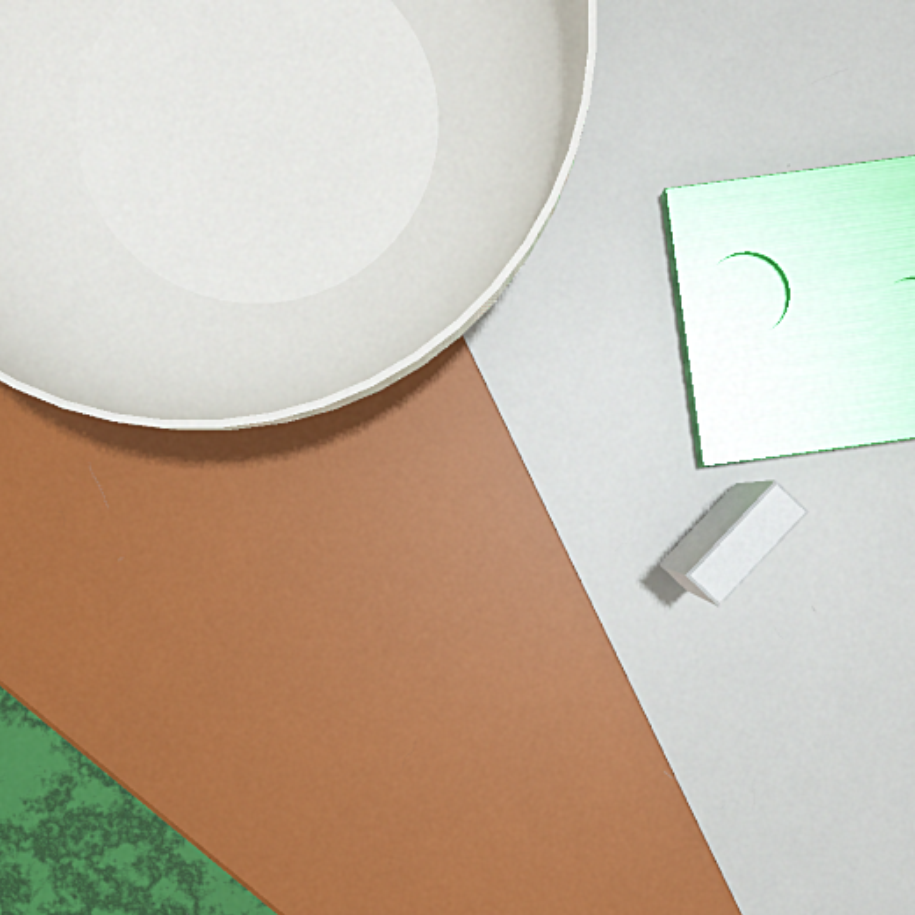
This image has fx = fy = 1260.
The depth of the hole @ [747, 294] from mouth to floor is 0.005 metres.
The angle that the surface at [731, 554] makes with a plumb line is 90 degrees.
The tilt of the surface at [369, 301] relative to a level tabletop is 37 degrees.
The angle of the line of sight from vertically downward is 3 degrees.
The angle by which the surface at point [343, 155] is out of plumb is 90 degrees.
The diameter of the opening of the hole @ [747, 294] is 0.024 metres.
